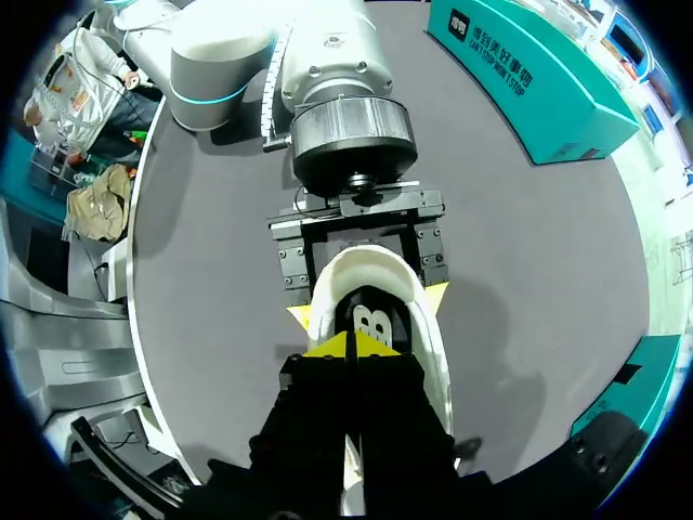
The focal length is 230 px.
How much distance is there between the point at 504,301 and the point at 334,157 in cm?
21.3

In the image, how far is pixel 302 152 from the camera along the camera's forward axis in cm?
9.4

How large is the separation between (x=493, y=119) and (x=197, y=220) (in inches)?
16.53

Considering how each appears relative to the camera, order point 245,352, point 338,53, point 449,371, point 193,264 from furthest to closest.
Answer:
point 193,264 > point 245,352 > point 449,371 > point 338,53

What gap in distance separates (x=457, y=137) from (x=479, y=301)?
0.633ft

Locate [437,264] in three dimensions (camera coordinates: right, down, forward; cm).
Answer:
(6.6, 1.1, 16.8)

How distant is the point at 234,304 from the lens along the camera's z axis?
0.217 meters

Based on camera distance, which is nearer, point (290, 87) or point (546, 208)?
point (290, 87)

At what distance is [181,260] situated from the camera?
23.5 cm

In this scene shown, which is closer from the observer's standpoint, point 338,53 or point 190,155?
point 338,53

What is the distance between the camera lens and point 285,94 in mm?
152

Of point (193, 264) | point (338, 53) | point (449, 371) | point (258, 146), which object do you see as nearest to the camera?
point (338, 53)

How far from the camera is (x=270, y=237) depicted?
22.8 centimetres

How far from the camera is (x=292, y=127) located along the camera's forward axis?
100 millimetres

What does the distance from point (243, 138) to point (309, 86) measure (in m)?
0.170

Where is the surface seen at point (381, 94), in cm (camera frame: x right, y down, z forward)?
(2.5, -13.1, 16.1)

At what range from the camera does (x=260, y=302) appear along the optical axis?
21.5 centimetres

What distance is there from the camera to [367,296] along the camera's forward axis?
171 millimetres

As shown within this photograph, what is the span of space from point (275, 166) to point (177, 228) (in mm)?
163

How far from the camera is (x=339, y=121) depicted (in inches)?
3.43

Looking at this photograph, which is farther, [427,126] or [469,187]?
[427,126]

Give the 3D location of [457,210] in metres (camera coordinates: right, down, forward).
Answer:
(0.109, -0.041, 0.217)

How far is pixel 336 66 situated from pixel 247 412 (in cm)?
33.8
